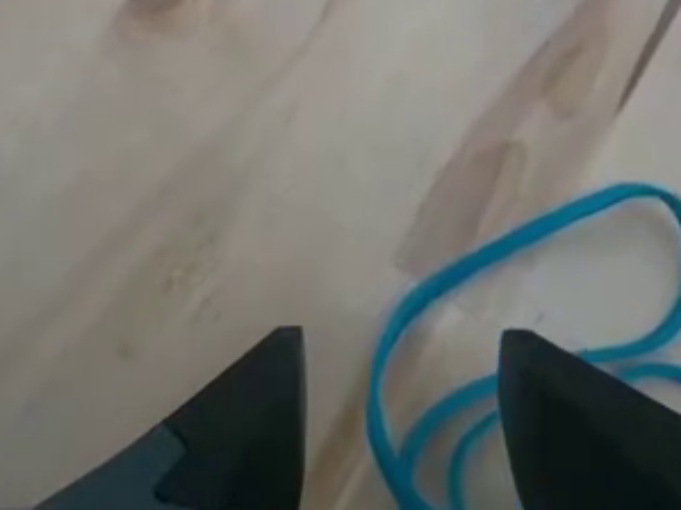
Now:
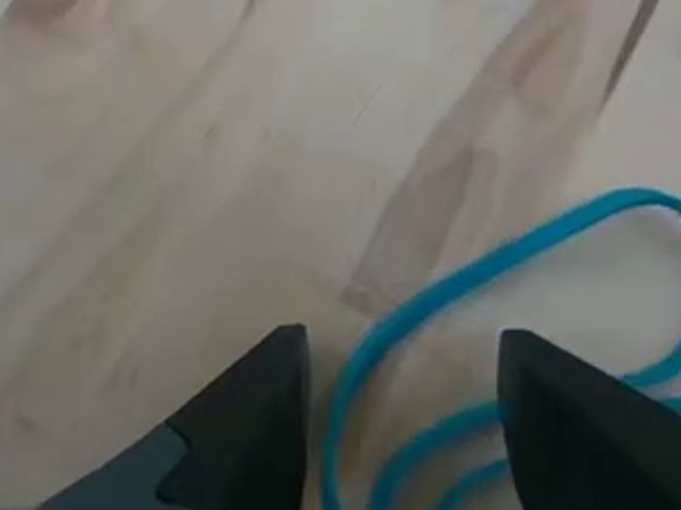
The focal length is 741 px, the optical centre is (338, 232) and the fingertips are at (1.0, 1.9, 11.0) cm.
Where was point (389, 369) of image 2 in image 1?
[428, 323]
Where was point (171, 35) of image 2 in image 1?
[260, 31]
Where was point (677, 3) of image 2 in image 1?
out of view
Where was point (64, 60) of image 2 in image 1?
[169, 49]
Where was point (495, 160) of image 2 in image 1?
[525, 151]
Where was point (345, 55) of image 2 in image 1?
[404, 55]
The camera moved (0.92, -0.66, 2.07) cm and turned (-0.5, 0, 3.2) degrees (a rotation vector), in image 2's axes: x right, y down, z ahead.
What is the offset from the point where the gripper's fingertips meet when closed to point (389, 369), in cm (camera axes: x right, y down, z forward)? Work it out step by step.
In image 1: (428, 323)
Lens distortion: small
Without the rotation = (428, 323) rotated by (0.5, 0, -3.2) degrees = (433, 311)
Parallax in y = 311 - 369 = -58 px
Pixels from centre = 311 - 232 = 79 px
Depth = (focal length * move down - pixels from centre * move ahead) / parallax = (741 * (-0.66) - 79 * 2.07) / (-58) = (-489.06 - 163.53) / (-58) = -652.59 / (-58) = 11.3 cm
Right of the camera = (x - centre x) * depth / focal length = (389 - 338) * 11.3 / 741 = 0.8 cm
Down from the camera = (y - centre y) * depth / focal length = (369 - 232) * 11.3 / 741 = 2.1 cm
From the fingertips = (right, down, depth) - fingertips = (0.8, 2.1, 11.3) - (1.0, 1.9, 11.0) = (-0.2, 0.2, 0.3) cm
If I closed now, would that point be between the fingertips? yes
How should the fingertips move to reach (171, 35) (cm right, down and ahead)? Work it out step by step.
In image 1: (260, 31)
Lens distortion: small
Without the rotation = (260, 31) rotated by (0.5, 0, -3.2) degrees = (249, 29)
Parallax in x = 249 - 171 = 78 px
Pixels from centre = 249 - 338 = -89 px
Depth = (focal length * move right - pixels from centre * move ahead) / parallax = (741 * 0.92 - (-89) * 2.07) / 78 = (681.72 - (-184.23)) / 78 = 865.95 / 78 = 11.1 cm
Right of the camera = (x - centre x) * depth / focal length = (171 - 338) * 11.1 / 741 = -2.5 cm
Down from the camera = (y - centre y) * depth / focal length = (35 - 232) * 11.1 / 741 = -3.0 cm
From the fingertips = (right, down, depth) - fingertips = (-2.5, -3.0, 11.1) - (1.0, 1.9, 11.0) = (-3.5, -4.9, 0.1) cm
If I closed now, would that point be between the fingertips? no
